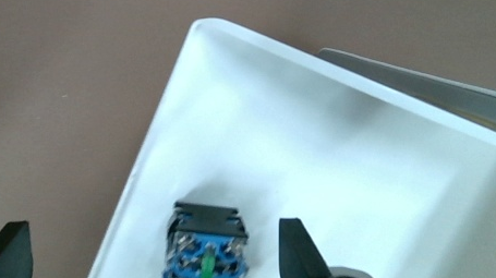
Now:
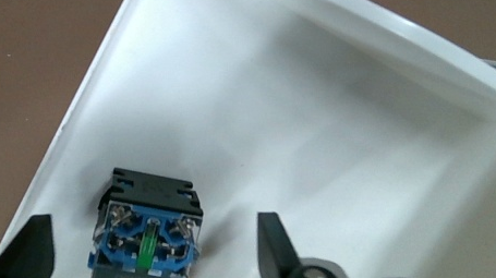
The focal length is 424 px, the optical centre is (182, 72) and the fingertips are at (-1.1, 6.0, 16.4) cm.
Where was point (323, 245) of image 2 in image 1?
[350, 253]
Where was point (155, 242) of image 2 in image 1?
[213, 260]
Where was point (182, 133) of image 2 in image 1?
[226, 171]
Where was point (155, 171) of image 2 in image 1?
[207, 202]
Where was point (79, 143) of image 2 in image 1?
[146, 186]
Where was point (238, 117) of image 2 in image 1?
[270, 155]
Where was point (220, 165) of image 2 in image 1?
[259, 193]
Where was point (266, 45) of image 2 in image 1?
[285, 101]
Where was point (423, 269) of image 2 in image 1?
[442, 266]
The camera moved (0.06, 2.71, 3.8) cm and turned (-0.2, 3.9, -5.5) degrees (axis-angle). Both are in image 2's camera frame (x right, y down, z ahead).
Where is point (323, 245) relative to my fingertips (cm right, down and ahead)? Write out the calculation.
Match in image 1: (350, 253)
Lens distortion: small
Without the rotation = (350, 253) rotated by (0.2, -3.9, 5.5) degrees = (300, 261)
Shift in x = 300 - 323 = -23 px
Pixels from centre = 300 - 182 = 118 px
Depth = (focal length * move right - pixels from centre * move ahead) / shift = (424 * 0.06 - 118 * 3.8) / (-23) = (25.44 - 448.4) / (-23) = -422.96 / (-23) = 18.4 cm
Right of the camera = (x - centre x) * depth / focal length = (323 - 182) * 18.4 / 424 = 6.1 cm
Down from the camera = (y - centre y) * depth / focal length = (245 - 72) * 18.4 / 424 = 7.5 cm
From the fingertips = (right, down, depth) - fingertips = (6.1, 7.5, 18.4) - (-1.1, 6.0, 16.4) = (7.2, 1.5, 2.0) cm
Would closing now pinch that exact spot? no
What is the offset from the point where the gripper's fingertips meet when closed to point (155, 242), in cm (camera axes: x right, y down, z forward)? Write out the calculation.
Match in image 1: (213, 260)
Lens distortion: too large to triangulate
Depth by eye: about 15.6 cm
Right of the camera = (x - centre x) * depth / focal length = (155 - 182) * 15.6 / 424 = -1.0 cm
Down from the camera = (y - centre y) * depth / focal length = (242 - 72) * 15.6 / 424 = 6.3 cm
From the fingertips = (right, down, depth) - fingertips = (-1.0, 6.3, 15.6) - (-1.1, 6.0, 16.4) = (0.1, 0.3, -0.8) cm
Would closing now pinch that exact spot? yes
